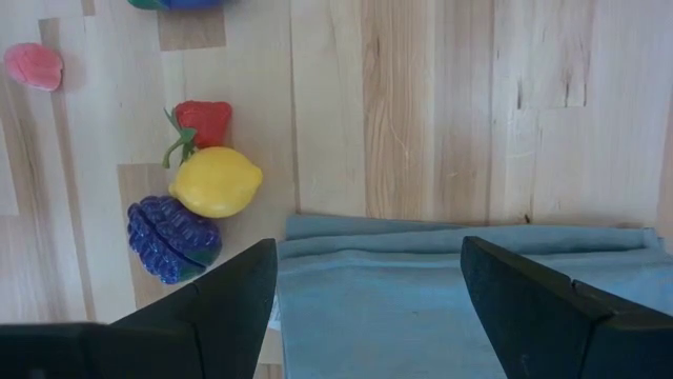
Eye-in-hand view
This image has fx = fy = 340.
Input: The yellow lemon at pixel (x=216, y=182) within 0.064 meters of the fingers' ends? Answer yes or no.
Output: No.
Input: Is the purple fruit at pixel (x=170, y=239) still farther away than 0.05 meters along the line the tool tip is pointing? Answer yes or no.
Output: Yes.
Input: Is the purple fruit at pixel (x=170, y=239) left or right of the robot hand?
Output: Left.
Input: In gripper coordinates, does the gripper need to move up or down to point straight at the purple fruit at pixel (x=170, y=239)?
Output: Down.
